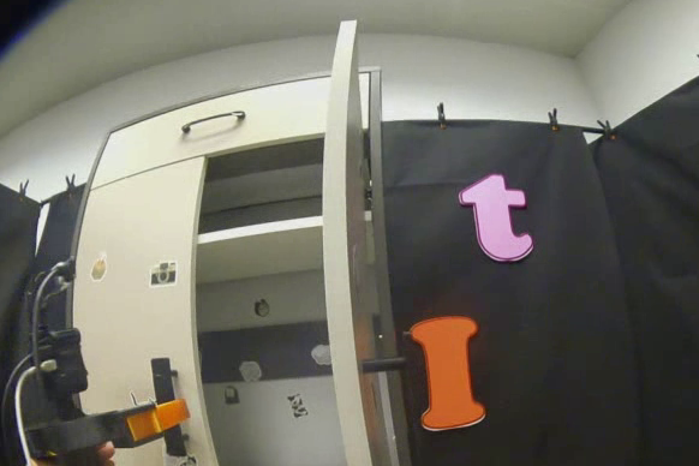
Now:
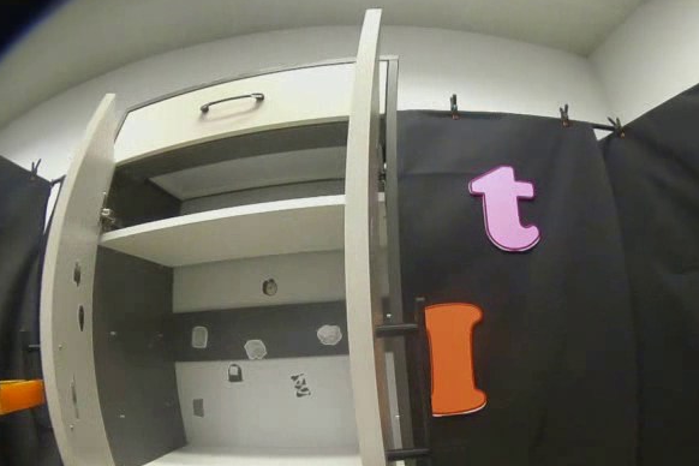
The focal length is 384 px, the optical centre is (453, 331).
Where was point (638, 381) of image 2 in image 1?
[637, 387]
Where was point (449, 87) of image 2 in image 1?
[437, 95]
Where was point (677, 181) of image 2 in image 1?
[670, 184]
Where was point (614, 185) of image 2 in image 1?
[606, 190]
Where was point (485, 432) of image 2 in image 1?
[485, 444]
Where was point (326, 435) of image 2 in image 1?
[324, 455]
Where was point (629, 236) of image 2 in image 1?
[623, 240]
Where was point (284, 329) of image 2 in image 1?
[278, 350]
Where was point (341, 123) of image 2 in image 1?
[321, 140]
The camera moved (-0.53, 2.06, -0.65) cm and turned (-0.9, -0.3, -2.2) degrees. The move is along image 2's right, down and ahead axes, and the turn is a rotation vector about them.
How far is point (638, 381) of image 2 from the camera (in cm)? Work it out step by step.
Same point in image 1: (637, 387)
Lens distortion: too large to triangulate
Estimated depth ≈ 93.8 cm
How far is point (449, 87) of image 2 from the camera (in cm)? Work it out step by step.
Same point in image 1: (437, 95)
Lens distortion: too large to triangulate
Estimated depth ≈ 146.2 cm
